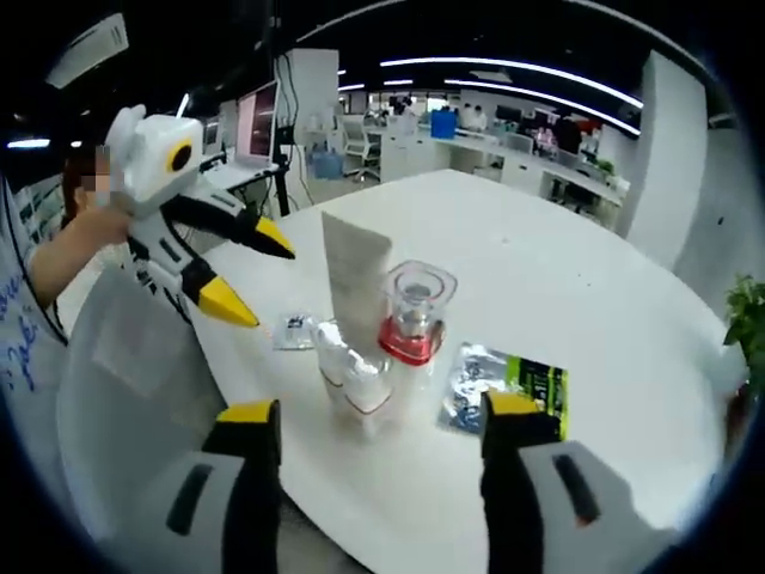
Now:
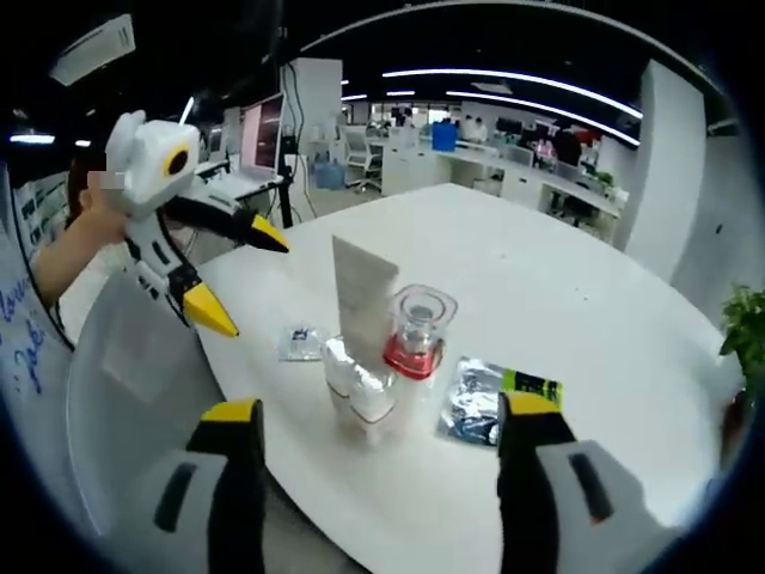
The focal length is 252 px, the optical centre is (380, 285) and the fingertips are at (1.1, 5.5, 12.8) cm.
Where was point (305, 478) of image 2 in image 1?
[300, 473]
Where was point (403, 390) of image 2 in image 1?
[400, 377]
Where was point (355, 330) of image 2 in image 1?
[348, 312]
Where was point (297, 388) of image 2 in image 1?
[291, 378]
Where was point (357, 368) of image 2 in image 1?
[351, 353]
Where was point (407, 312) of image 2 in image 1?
[401, 291]
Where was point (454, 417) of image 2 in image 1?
[456, 406]
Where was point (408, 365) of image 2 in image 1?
[405, 350]
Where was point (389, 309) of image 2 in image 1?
[382, 287]
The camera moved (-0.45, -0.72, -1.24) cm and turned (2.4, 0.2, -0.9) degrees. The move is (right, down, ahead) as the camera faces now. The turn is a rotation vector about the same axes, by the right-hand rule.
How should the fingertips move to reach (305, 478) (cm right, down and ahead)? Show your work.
Same point in image 1: (300, 473)
Lens distortion: significant, but it mostly cancels in the depth
With the camera's turn undone = (300, 473) rotated by (-2.4, -0.2, 0.9) degrees = (293, 489)
Disparity in x = 293 - 305 = -12 px
Pixels from centre = 293 - 380 = -87 px
Depth = (focal length * move right - pixels from centre * move ahead) / disparity = (252 * (-0.45) - (-87) * (-1.24)) / (-12) = (-113.4 - 107.88) / (-12) = -221.28 / (-12) = 18.4 cm
Right of the camera ≈ -7.4 cm
Down from the camera ≈ 18.9 cm
Offset = (right, down, depth) - fingertips = (-7.4, 18.9, 18.4) - (1.1, 5.5, 12.8) = (-8.5, 13.4, 5.6) cm
If I closed now, would that point be between the fingertips? no
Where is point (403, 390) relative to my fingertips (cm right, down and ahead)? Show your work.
Same point in image 1: (400, 377)
Lens distortion: small
With the camera's turn undone = (400, 377) rotated by (-2.4, -0.2, 0.9) degrees = (398, 389)
Disparity in x = 398 - 403 = -5 px, too small to triangulate
Depth by eye ≈ 17.1 cm
Right of the camera ≈ 1.6 cm
Down from the camera ≈ 7.6 cm
Offset = (right, down, depth) - fingertips = (1.6, 7.6, 17.1) - (1.1, 5.5, 12.8) = (0.5, 2.1, 4.3) cm
If I closed now, would that point be between the fingertips? no
